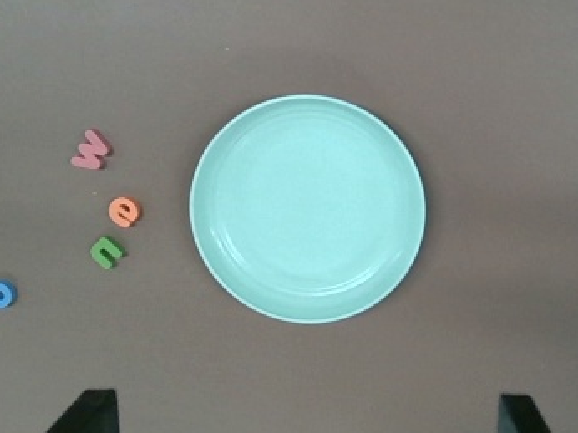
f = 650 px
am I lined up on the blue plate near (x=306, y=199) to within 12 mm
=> no
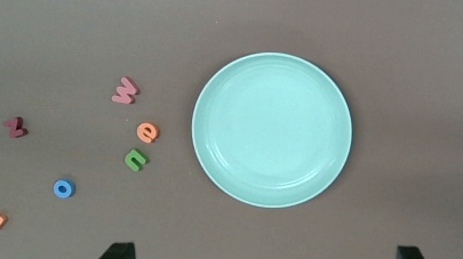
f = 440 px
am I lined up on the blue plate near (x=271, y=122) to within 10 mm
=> no
